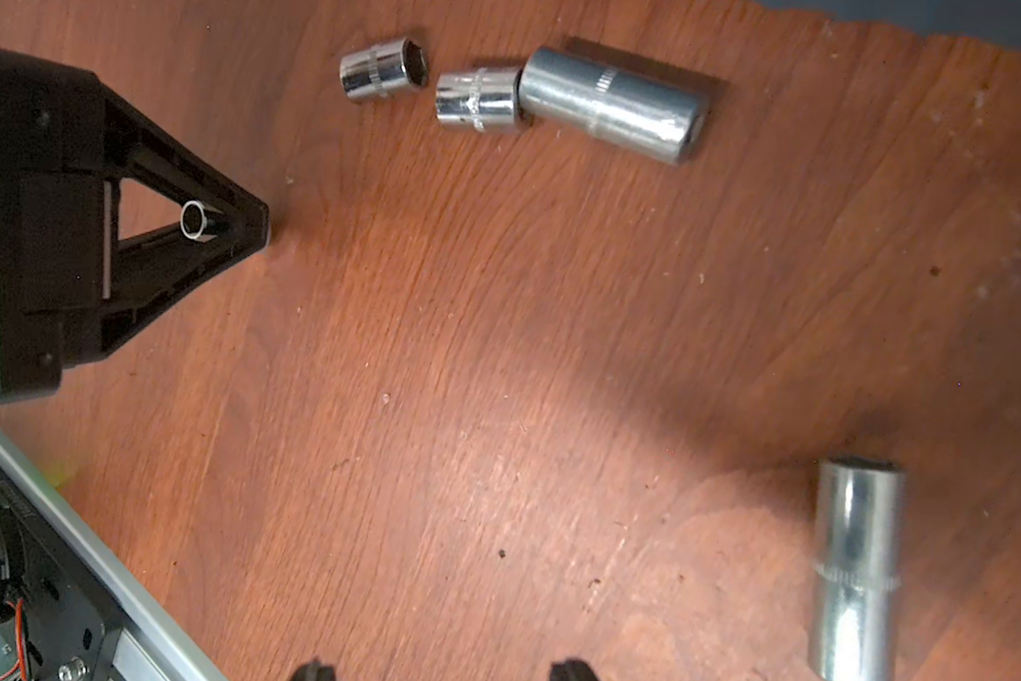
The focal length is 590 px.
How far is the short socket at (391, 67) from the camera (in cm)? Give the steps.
Real size ≈ 2.8 cm
Opposite edges: (340, 81), (425, 59)
Apparent size = √((425 − 340)² + (81 − 59)²) = 88 px
Distance from the camera = focal length × real size ÷ apparent size = 590 × 2.8 ÷ 88 = 18.8 cm
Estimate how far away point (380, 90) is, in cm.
19.1
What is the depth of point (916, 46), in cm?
13.1
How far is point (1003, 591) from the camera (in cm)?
12.9
